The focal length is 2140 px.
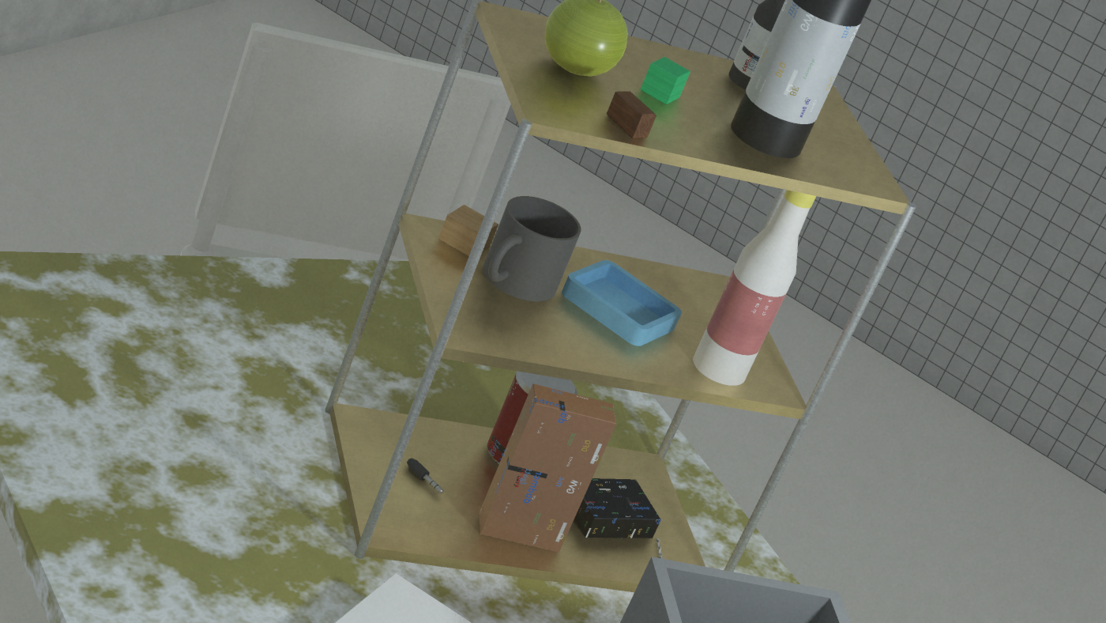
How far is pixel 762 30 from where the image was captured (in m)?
2.205

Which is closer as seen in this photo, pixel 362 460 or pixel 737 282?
pixel 737 282

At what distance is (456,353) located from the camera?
212.0 cm

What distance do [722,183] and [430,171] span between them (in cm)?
171.0

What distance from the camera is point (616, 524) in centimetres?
239.6

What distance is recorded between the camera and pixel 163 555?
213.7 centimetres

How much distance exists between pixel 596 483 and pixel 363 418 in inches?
10.85

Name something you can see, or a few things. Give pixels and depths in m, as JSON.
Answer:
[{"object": "tray", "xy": [622, 302], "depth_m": 2.310}]

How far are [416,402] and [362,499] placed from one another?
0.697ft

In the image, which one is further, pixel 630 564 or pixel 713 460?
pixel 713 460

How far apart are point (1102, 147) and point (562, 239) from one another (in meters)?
2.546

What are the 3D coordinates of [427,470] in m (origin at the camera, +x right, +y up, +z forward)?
(-0.139, -0.177, 2.372)

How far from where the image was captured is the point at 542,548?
234.3 centimetres

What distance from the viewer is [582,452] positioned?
2278mm

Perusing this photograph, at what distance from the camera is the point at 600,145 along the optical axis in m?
2.017

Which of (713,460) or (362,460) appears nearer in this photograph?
(362,460)

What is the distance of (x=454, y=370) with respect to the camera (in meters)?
2.611

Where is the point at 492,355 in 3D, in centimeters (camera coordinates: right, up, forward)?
(-6.0, -4.4, 213.3)
